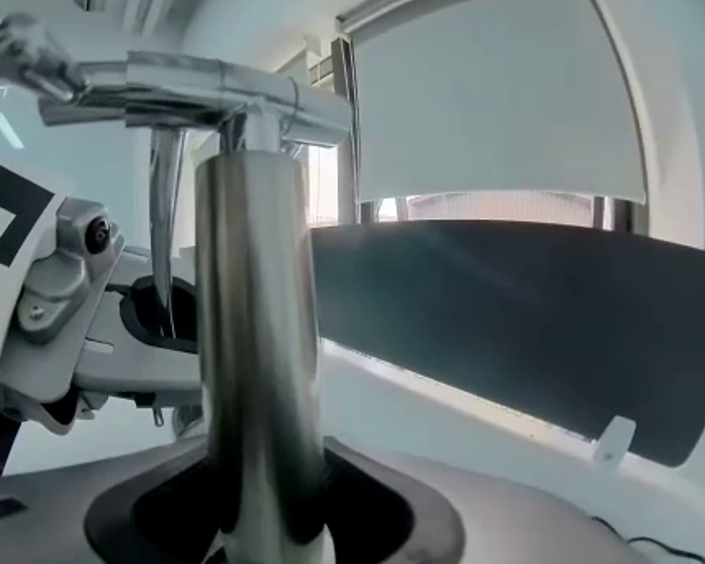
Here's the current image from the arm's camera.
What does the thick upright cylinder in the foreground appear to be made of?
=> It appears to be made of shiny metal.
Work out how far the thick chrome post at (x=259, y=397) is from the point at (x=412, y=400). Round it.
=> About 36 cm apart.
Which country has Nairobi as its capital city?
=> Nairobi is the capital city of Kenya.
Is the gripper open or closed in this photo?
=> It cannot be determined with certainty from this view whether the gripper is open or closed.
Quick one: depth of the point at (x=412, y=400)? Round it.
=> Somewhere near 36 cm.
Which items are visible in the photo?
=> The photo shows a metal post with a crossbar, grey mechanical parts, a dark panel, a window with a pale roller blind, and a black cable.
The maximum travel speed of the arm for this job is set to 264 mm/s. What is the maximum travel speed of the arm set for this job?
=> The maximum travel speed of the arm is set to 264 mm/s.
